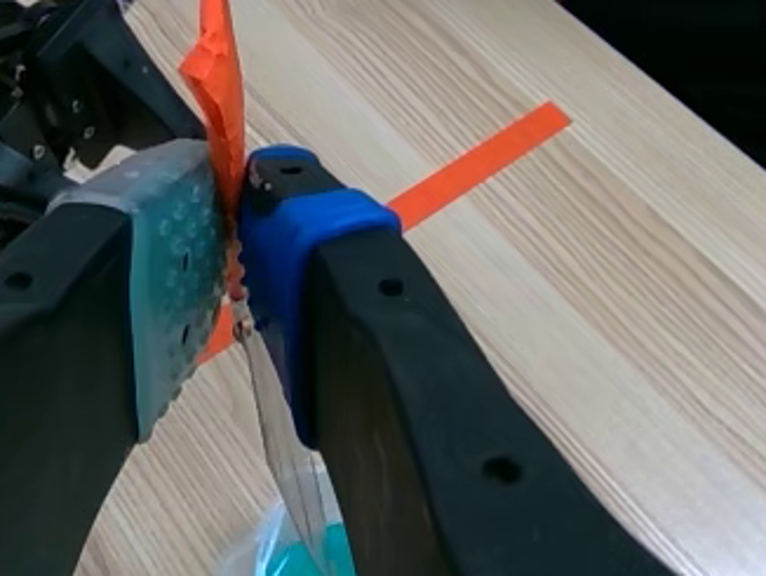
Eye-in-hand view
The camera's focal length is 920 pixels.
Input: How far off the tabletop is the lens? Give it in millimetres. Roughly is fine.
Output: 424 mm
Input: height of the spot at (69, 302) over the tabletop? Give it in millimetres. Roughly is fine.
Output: 345 mm
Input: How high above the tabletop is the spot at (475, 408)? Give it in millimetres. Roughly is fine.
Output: 354 mm
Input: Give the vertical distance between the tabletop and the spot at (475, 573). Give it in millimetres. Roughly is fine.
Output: 362 mm
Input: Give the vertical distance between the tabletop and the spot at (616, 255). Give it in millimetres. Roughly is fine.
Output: 0 mm
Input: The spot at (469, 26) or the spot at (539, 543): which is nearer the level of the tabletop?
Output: The spot at (469, 26)
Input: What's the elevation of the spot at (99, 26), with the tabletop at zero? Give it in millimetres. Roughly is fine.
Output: 238 mm
